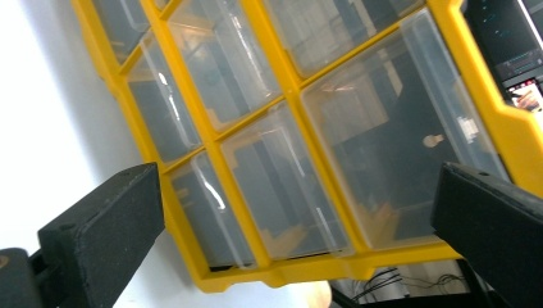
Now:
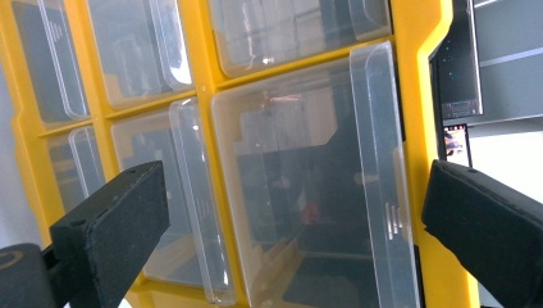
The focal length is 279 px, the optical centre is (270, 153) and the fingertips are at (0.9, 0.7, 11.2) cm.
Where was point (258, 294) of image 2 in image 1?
[375, 236]
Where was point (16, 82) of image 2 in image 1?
[141, 138]
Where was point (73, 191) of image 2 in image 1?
[196, 211]
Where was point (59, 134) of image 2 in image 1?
[179, 166]
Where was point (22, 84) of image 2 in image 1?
[145, 138]
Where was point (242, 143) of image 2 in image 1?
[330, 128]
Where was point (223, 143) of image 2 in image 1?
[319, 130]
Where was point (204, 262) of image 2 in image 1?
[325, 229]
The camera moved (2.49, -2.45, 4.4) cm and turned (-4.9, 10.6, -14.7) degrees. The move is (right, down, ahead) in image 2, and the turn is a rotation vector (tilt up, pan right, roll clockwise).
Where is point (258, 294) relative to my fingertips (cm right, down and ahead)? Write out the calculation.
In image 1: (375, 236)
Lens distortion: small
With the camera's turn undone = (375, 236) rotated by (4.9, -10.6, 14.7) degrees = (299, 224)
Parallax in y = 224 - 294 = -70 px
Pixels from centre = 224 - 153 = 71 px
Depth = (focal length · move down - pixels from centre · move ahead) / parallax = (279 · (-2.45) - 71 · 4.4) / (-70) = (-683.55 - 312.4) / (-70) = -995.95 / (-70) = 14.2 cm
Right of the camera = (x - centre x) · depth / focal length = (258 - 270) · 14.2 / 279 = -0.6 cm
Down from the camera = (y - centre y) · depth / focal length = (294 - 153) · 14.2 / 279 = 7.2 cm
From the fingertips = (right, down, depth) - fingertips = (-0.6, 7.2, 14.2) - (0.9, 0.7, 11.2) = (-1.5, 6.5, 3.0) cm
Between the fingers? no
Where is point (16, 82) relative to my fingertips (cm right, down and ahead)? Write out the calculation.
In image 1: (141, 138)
Lens distortion: small
With the camera's turn undone = (141, 138) rotated by (4.9, -10.6, 14.7) degrees = (82, 67)
Parallax in x = 82 - 16 = 66 px
Pixels from centre = 82 - 270 = -188 px
Depth = (focal length · move right - pixels from centre · move ahead) / parallax = (279 · 2.49 - (-188) · 4.4) / 66 = (694.71 - (-827.2)) / 66 = 1521.91 / 66 = 23.1 cm
Right of the camera ≈ -21.3 cm
Down from the camera ≈ -5.9 cm
From the fingertips = (right, down, depth) - fingertips = (-21.3, -5.9, 23.1) - (0.9, 0.7, 11.2) = (-22.2, -6.6, 11.9) cm
Between the fingers? no
